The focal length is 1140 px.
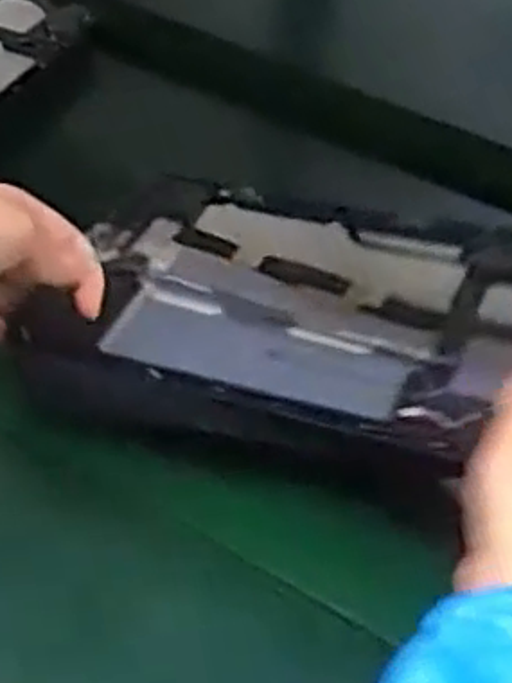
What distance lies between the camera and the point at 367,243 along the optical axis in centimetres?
56.4

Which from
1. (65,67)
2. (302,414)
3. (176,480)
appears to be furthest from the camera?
(65,67)

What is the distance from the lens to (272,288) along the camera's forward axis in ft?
1.755

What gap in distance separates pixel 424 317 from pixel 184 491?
0.134 metres

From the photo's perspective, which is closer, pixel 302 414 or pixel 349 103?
pixel 302 414

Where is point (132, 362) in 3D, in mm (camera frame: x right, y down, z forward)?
(-54, 9, 494)

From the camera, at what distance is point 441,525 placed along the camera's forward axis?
0.505 meters

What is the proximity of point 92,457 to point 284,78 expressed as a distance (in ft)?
1.128

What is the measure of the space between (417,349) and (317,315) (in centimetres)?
4.9

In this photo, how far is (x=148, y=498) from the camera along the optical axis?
51.6 cm

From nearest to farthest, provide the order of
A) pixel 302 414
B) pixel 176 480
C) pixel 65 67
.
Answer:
pixel 302 414
pixel 176 480
pixel 65 67

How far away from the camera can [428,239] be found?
0.565 meters

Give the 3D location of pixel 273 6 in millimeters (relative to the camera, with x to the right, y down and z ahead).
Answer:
(13, -257, 878)

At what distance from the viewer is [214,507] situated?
0.515 meters

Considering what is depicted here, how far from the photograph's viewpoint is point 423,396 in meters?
0.472

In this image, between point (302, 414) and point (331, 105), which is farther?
point (331, 105)

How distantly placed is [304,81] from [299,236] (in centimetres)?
22.1

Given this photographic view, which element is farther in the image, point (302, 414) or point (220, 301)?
point (220, 301)

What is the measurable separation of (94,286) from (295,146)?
0.267 meters

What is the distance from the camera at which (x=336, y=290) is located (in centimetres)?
53.1

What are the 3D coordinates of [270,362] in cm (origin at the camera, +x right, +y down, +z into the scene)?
(0.6, 0.9, 49.3)

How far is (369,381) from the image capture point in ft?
1.589

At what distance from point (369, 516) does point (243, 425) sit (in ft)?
0.247
